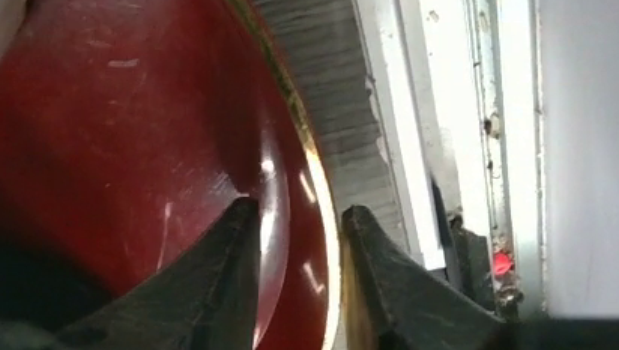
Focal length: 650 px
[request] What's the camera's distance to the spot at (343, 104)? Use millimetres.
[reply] ~143 millimetres
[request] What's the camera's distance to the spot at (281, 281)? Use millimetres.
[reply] ~171 millimetres
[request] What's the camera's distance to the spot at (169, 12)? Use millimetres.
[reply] ~127 millimetres
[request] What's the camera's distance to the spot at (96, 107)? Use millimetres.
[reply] ~143 millimetres
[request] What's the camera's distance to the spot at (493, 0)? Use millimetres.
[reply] ~183 millimetres
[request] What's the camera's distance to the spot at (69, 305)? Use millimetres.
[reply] ~168 millimetres
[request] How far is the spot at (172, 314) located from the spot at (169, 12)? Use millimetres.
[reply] ~67 millimetres
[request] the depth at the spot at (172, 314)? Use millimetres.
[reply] ~85 millimetres
